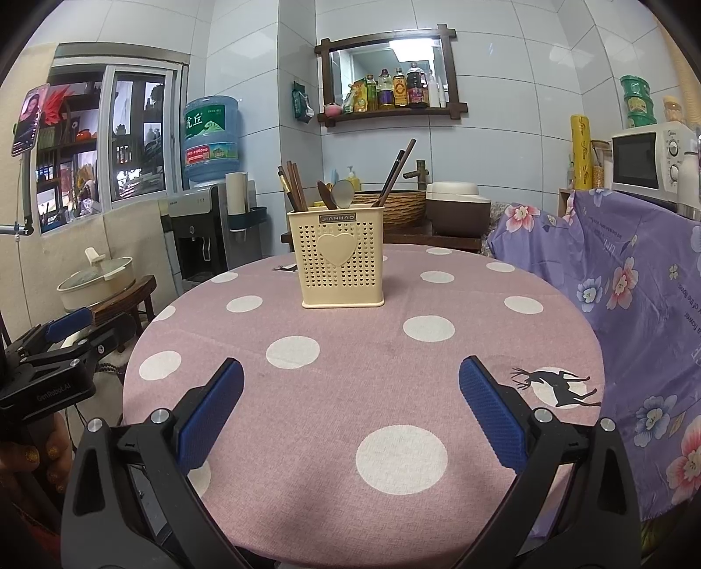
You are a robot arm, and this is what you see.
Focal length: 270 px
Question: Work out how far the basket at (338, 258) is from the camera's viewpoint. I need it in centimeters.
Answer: 40.4 cm.

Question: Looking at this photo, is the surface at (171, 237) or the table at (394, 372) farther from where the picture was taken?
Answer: The surface at (171, 237).

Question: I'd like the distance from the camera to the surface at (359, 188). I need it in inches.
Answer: 53.9 in.

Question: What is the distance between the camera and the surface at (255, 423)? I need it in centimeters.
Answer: 21.6 cm.

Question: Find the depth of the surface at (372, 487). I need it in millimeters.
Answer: 153 mm.

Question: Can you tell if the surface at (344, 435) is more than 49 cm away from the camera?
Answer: No.

